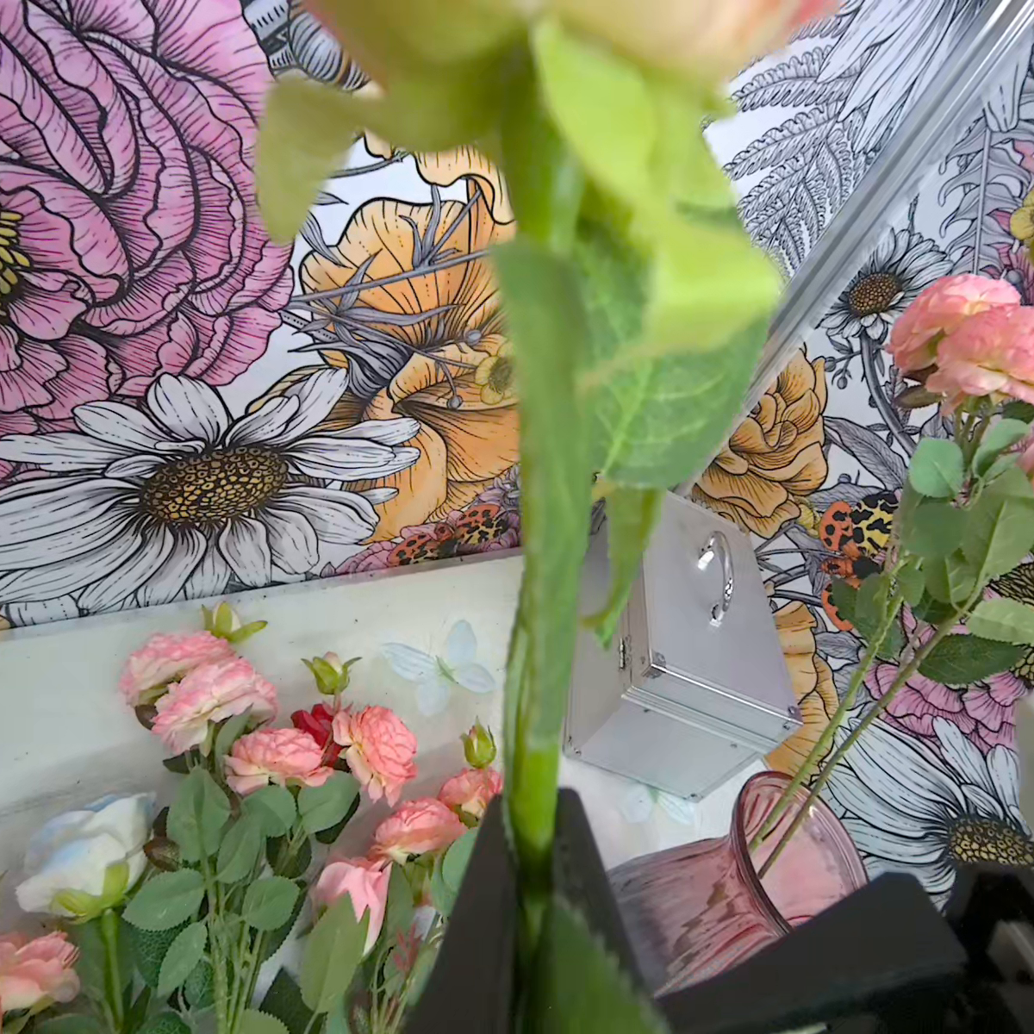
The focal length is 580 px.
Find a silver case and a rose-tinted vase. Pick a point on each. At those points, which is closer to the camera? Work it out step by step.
Silver case: at (681, 701), depth ~ 51.0 cm
Rose-tinted vase: at (704, 913), depth ~ 39.0 cm
Comparison: 39.0 < 51.0
Answer: rose-tinted vase
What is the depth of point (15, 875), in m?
0.329
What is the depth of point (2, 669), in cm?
42.3
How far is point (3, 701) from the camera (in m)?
0.412
